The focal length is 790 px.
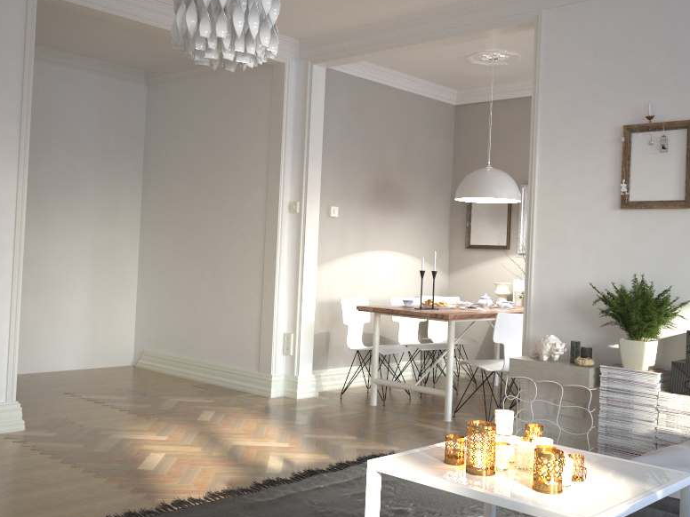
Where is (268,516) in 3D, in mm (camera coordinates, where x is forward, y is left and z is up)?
(3334, 322, -1083)

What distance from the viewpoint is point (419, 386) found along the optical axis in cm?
568

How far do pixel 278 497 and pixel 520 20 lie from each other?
10.5 feet

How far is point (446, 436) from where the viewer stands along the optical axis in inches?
94.2

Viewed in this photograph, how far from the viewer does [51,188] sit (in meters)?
6.87

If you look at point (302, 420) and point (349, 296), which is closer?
point (302, 420)

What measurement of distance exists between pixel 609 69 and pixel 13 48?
136 inches

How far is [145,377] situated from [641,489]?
535cm

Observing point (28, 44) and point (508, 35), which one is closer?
point (28, 44)

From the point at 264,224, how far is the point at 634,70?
3.06m

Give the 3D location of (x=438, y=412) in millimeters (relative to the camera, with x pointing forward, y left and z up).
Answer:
(5800, -688, -1130)

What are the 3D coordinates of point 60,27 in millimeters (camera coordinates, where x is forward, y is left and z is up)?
(6074, 2204, 1785)

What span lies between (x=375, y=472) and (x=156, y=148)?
18.4 feet

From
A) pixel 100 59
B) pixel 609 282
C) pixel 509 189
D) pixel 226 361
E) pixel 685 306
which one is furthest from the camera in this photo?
pixel 100 59

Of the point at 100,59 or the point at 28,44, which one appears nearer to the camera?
the point at 28,44

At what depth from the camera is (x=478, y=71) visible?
22.5 ft

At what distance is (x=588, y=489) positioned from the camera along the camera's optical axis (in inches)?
84.7

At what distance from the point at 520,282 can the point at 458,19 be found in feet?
9.13

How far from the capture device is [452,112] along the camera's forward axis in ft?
25.5

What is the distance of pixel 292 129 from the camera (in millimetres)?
6231

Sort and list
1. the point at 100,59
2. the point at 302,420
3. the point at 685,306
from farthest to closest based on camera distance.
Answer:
1. the point at 100,59
2. the point at 302,420
3. the point at 685,306

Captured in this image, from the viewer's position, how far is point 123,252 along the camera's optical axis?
740 cm

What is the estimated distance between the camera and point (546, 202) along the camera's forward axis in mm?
4719
